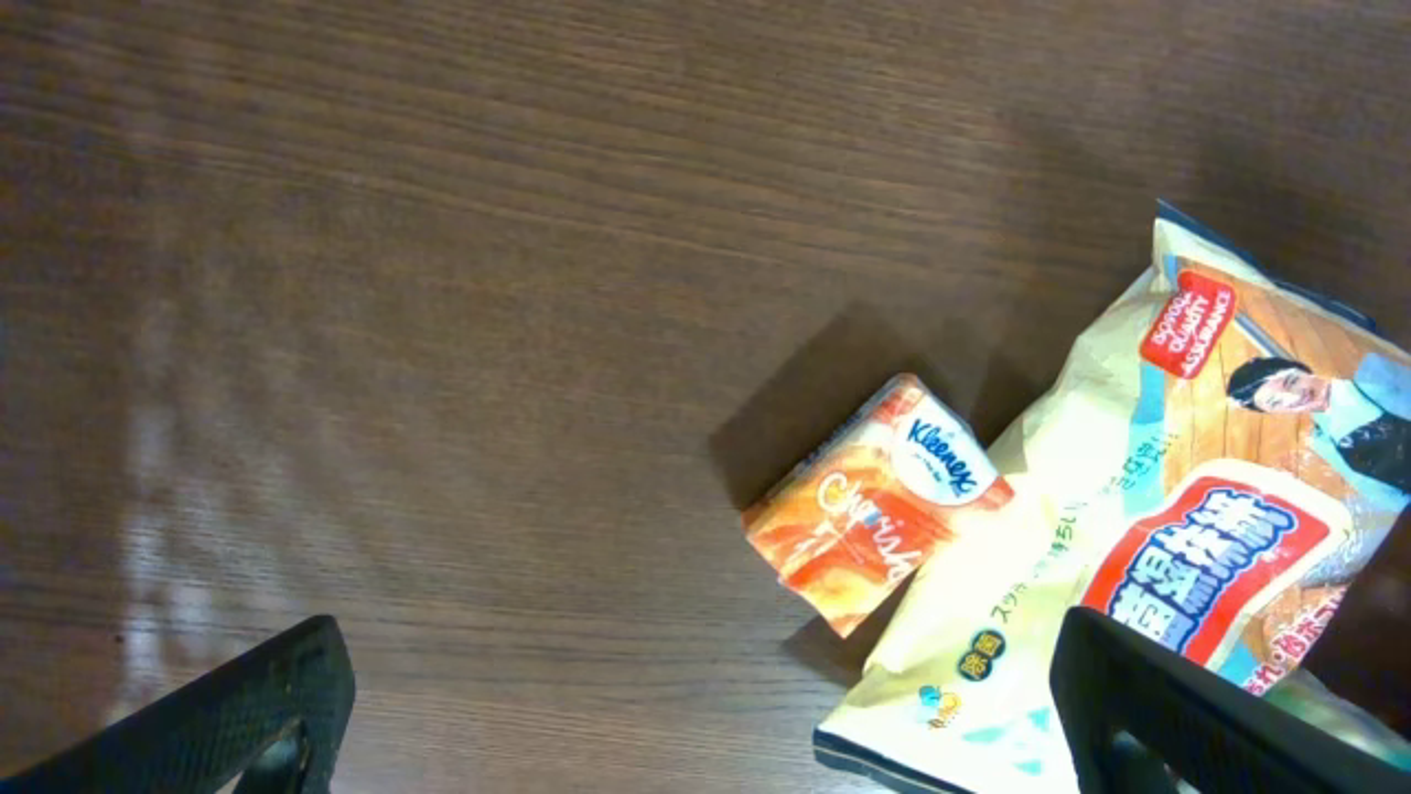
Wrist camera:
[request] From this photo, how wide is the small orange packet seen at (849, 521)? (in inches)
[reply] 2.0 in
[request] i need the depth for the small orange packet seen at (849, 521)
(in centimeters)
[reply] 22.7 cm
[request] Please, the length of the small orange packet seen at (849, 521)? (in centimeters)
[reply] 7.7 cm
